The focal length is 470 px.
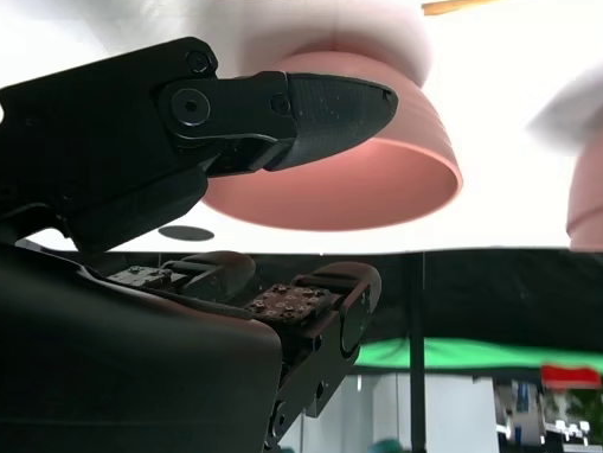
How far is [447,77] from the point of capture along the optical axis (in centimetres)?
23.2

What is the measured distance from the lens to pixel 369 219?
27.9 centimetres

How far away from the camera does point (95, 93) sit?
0.251 feet

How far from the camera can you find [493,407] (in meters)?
1.80

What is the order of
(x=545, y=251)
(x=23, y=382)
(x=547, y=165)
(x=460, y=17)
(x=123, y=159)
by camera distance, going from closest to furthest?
(x=23, y=382) < (x=123, y=159) < (x=460, y=17) < (x=547, y=165) < (x=545, y=251)

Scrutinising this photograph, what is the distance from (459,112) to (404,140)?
11.5 centimetres

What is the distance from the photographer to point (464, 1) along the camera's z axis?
182mm

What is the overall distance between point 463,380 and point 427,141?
1833 millimetres

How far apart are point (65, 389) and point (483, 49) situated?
0.21 meters

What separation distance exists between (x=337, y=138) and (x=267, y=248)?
18.31 inches

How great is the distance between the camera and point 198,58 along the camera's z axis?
8.9cm

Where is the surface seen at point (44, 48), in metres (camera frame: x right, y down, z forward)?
(-0.116, -0.081, 0.206)

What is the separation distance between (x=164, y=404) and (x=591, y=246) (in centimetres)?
24.7

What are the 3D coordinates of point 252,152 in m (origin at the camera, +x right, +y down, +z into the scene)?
(-0.010, -0.016, 0.100)

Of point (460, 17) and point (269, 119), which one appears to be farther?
point (460, 17)

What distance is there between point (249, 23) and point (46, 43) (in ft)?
0.30

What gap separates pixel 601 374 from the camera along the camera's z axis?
900mm

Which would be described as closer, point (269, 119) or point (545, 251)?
point (269, 119)

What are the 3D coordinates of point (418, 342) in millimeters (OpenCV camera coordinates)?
(219, 216, 882)

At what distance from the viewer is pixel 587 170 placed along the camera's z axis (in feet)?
0.86

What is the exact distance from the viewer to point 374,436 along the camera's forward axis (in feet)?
5.91

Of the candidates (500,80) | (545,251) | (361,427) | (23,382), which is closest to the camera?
(23,382)
